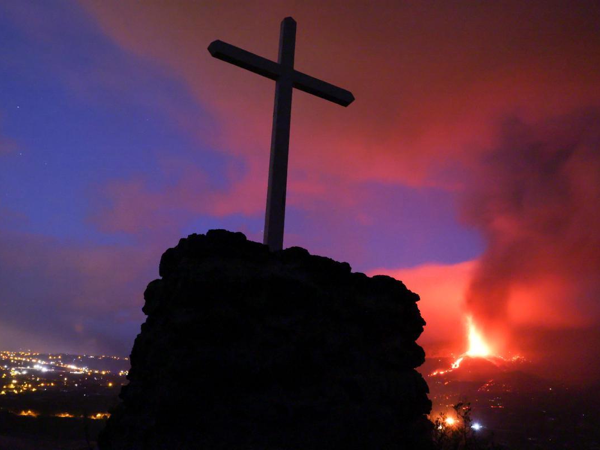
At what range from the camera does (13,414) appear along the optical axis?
4060 centimetres

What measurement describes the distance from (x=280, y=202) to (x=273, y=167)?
2.03 ft

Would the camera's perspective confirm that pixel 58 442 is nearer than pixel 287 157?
No

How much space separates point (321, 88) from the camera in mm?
7947

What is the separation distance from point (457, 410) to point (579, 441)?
94.5 meters

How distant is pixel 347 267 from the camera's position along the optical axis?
521 centimetres

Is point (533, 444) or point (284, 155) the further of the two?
point (533, 444)

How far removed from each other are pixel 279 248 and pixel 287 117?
2.34 metres

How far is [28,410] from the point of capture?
53.3 meters

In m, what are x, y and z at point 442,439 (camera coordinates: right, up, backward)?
(2.27, -3.41, -6.70)

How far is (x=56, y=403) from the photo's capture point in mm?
63985

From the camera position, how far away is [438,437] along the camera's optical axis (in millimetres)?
6683

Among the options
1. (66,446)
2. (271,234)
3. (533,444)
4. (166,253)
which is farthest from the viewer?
(533,444)

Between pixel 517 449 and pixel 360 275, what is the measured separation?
22.2ft

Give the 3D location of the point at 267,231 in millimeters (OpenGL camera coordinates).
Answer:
(-494, -94, -6362)

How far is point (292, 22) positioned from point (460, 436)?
7829 millimetres

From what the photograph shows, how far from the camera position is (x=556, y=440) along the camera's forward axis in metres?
79.8

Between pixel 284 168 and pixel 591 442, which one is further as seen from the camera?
pixel 591 442

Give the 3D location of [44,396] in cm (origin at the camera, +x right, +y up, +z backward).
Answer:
(-4532, -3036, -7270)

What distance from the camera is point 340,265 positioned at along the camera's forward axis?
516 centimetres

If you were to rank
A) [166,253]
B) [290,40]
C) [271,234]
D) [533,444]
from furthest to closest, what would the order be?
[533,444]
[290,40]
[271,234]
[166,253]

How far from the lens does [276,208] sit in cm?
650

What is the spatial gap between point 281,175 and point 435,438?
476 centimetres
